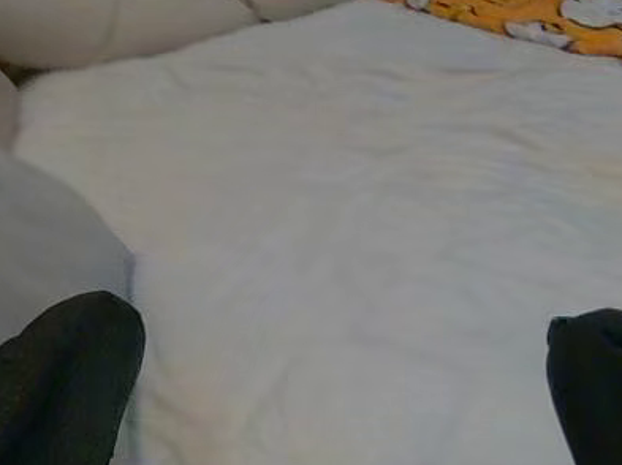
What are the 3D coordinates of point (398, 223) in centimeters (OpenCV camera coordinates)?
(7.6, -0.7, 57.2)

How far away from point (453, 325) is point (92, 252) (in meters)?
0.252

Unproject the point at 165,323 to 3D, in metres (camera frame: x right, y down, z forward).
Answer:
(-0.110, 0.069, 0.484)

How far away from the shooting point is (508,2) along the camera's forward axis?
42.95 inches

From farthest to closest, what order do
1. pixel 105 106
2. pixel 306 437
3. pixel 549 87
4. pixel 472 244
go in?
pixel 105 106 > pixel 549 87 > pixel 472 244 > pixel 306 437

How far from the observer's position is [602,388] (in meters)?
0.085

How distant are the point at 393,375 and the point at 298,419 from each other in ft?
0.226

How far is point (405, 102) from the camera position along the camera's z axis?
822mm

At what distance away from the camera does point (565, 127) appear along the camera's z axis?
0.699 meters

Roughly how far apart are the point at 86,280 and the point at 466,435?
0.795 ft

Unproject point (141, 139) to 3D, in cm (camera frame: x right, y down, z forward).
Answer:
(-21.4, -11.6, 82.3)

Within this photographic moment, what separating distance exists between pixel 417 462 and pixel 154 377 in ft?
0.611

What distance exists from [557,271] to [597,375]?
42.7 cm

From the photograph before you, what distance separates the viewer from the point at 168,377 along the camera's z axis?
0.431 m

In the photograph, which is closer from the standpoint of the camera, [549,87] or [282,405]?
[282,405]

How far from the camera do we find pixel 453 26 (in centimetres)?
104.2

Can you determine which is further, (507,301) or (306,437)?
(507,301)

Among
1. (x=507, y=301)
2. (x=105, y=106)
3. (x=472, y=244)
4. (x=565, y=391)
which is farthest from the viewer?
(x=105, y=106)

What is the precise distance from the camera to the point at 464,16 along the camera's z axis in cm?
106.9

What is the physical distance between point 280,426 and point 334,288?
0.461ft

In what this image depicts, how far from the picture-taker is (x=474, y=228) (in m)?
0.551

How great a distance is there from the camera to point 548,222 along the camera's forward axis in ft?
1.796

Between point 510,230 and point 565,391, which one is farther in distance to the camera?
point 510,230
